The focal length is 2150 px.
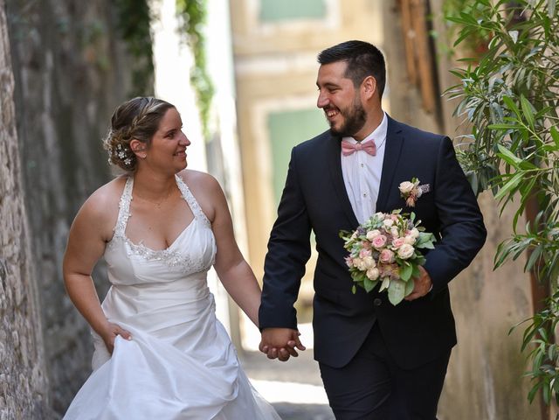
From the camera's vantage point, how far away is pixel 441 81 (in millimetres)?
13339

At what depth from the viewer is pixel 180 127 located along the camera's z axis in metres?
9.14

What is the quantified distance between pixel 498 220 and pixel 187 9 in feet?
41.1

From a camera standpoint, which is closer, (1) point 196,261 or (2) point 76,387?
(1) point 196,261

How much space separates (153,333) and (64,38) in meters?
8.10

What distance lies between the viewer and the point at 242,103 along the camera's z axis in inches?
1451

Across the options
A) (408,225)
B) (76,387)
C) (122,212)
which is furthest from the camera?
(76,387)

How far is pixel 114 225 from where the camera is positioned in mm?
9085

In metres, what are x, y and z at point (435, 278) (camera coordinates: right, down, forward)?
(0.57, 0.25, 7.82)

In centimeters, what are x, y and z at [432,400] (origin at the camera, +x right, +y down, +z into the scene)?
(62, 76, 863)

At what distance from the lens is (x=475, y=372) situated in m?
12.1

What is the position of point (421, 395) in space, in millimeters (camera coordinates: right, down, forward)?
(562, 732, 8508)

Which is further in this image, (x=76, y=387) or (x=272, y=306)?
(x=76, y=387)

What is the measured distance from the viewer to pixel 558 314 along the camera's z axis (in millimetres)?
8246

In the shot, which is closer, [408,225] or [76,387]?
[408,225]

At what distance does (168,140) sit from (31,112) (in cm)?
608

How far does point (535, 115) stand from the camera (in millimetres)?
7580

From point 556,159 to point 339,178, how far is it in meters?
1.31

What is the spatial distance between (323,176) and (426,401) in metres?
0.98

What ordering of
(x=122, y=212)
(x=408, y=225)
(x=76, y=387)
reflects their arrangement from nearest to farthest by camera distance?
(x=408, y=225) → (x=122, y=212) → (x=76, y=387)

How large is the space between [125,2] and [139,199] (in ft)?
34.9

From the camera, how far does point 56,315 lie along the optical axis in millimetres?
14934

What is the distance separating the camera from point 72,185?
54.1 feet
